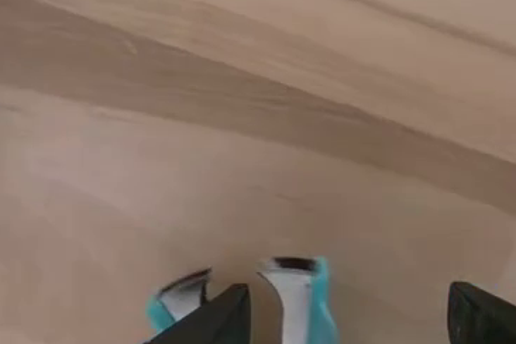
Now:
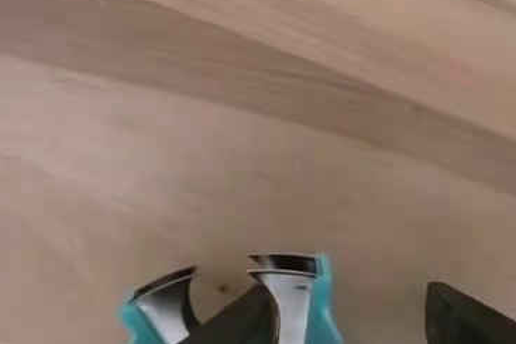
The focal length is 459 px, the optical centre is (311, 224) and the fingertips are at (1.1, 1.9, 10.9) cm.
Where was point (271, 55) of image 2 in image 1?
[274, 89]
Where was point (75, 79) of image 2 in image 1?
[108, 114]
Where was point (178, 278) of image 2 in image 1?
[195, 278]
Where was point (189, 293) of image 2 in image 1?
[206, 291]
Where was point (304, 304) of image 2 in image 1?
[307, 299]
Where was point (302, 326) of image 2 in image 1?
[305, 318]
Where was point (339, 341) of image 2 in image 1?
[334, 332]
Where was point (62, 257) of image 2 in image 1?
[97, 265]
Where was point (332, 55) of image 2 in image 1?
[327, 88]
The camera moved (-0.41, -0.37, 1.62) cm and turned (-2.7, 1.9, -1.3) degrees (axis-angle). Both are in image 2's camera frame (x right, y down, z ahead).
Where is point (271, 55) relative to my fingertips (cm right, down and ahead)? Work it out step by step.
In image 1: (274, 89)
Lens distortion: small
Without the rotation = (274, 89) rotated by (2.7, -1.9, 1.3) degrees = (261, 64)
Shift in x = 261 - 271 = -10 px
Pixels from centre = 261 - 311 = -50 px
Depth = (focal length × move right - pixels from centre × move ahead) / shift = (459 × (-0.41) - (-50) × 1.62) / (-10) = (-188.19 - (-81)) / (-10) = -107.19 / (-10) = 10.7 cm
Right of the camera = (x - centre x) × depth / focal length = (271 - 311) × 10.7 / 459 = -0.9 cm
Down from the camera = (y - centre y) × depth / focal length = (55 - 224) × 10.7 / 459 = -3.9 cm
From the fingertips = (right, down, depth) - fingertips = (-0.9, -3.9, 10.7) - (1.1, 1.9, 10.9) = (-2.0, -5.8, -0.2) cm
Would the fingertips close on that exact spot? no
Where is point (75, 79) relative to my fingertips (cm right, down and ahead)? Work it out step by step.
In image 1: (108, 114)
Lens distortion: small
Without the rotation = (108, 114) rotated by (2.7, -1.9, 1.3) degrees = (90, 84)
Shift in x = 90 - 75 = 15 px
Pixels from centre = 90 - 311 = -221 px
Depth = (focal length × move right - pixels from centre × move ahead) / shift = (459 × (-0.41) - (-221) × 1.62) / 15 = (-188.19 - (-358.02)) / 15 = 169.83 / 15 = 11.3 cm
Right of the camera = (x - centre x) × depth / focal length = (75 - 311) × 11.3 / 459 = -5.8 cm
Down from the camera = (y - centre y) × depth / focal length = (79 - 224) × 11.3 / 459 = -3.6 cm
From the fingertips = (right, down, depth) - fingertips = (-5.8, -3.6, 11.3) - (1.1, 1.9, 10.9) = (-6.9, -5.5, 0.4) cm
Would the fingertips close on that exact spot? no
